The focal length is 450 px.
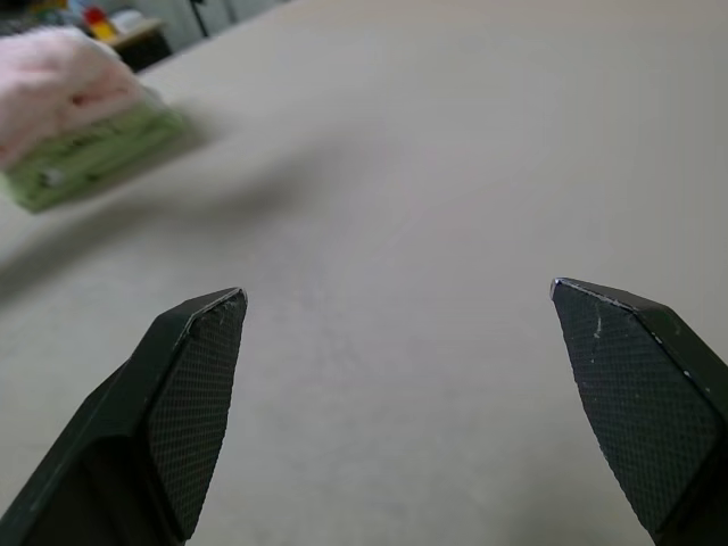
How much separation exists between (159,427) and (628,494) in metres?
0.07

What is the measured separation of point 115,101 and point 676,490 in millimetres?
465

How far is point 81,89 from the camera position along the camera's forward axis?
0.38 m

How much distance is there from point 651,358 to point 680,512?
2.1cm

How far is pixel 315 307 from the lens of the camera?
0.21 meters

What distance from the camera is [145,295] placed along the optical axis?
0.26m

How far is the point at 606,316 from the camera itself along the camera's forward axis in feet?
0.27

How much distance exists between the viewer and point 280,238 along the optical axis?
0.859 feet

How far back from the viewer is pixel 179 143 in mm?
413

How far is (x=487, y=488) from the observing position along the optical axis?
0.13 metres

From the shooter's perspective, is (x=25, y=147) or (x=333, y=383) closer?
(x=333, y=383)

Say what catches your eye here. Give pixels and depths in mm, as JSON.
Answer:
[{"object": "light green towel", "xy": [85, 159], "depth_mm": 398}]

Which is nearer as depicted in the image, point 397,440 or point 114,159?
point 397,440

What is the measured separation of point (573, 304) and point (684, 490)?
0.04 metres

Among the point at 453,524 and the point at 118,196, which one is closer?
the point at 453,524

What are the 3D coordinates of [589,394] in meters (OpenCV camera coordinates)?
(0.044, 0.024, 0.087)

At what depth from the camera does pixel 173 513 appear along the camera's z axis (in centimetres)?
6.3

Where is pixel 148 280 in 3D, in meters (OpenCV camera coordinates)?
(-0.128, 0.006, 0.267)
